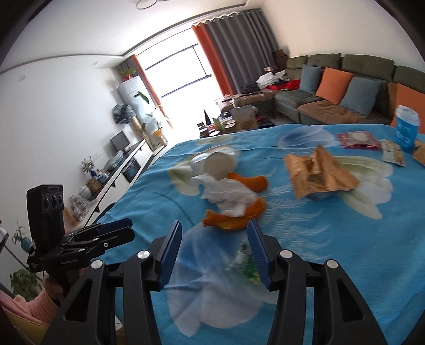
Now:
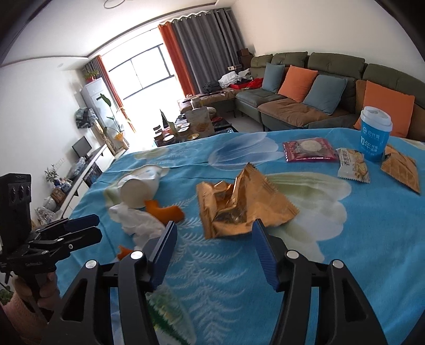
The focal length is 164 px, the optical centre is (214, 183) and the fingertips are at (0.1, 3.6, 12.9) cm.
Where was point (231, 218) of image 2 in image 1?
[317, 181]
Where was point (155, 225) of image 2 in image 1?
[246, 191]
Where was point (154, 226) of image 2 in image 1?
[245, 191]
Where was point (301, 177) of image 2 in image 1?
[356, 160]
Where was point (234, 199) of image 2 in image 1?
[317, 167]
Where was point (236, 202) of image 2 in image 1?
[319, 169]
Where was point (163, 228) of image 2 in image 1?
[254, 193]
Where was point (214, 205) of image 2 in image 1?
[305, 169]
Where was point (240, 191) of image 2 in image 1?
[319, 163]
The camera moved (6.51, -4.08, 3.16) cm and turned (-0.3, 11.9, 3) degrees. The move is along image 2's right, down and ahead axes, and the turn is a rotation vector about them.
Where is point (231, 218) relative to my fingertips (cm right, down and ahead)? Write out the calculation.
Same point in image 1: (317, 181)
Lens distortion: too large to triangulate
Estimated depth ≈ 14.6 cm
Right of the camera = (x - centre x) × depth / focal length = (231 - 214) × 14.6 / 164 = 1.5 cm
Down from the camera = (y - centre y) × depth / focal length = (218 - 183) × 14.6 / 164 = 3.1 cm
Offset = (right, down, depth) - fingertips = (1.5, 3.1, 14.6) - (0.1, 3.6, 12.9) = (1.4, -0.5, 1.7) cm
Is that point where the fingertips would close? no
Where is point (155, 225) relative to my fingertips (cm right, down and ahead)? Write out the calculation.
Same point in image 1: (246, 191)
Lens distortion: too large to triangulate
Estimated depth ≈ 17.3 cm
Right of the camera ≈ -6.7 cm
Down from the camera ≈ 4.7 cm
Offset = (right, down, depth) - fingertips = (-6.7, 4.7, 17.3) - (0.1, 3.6, 12.9) = (-6.8, 1.1, 4.4) cm
Is that point where the fingertips would close? no
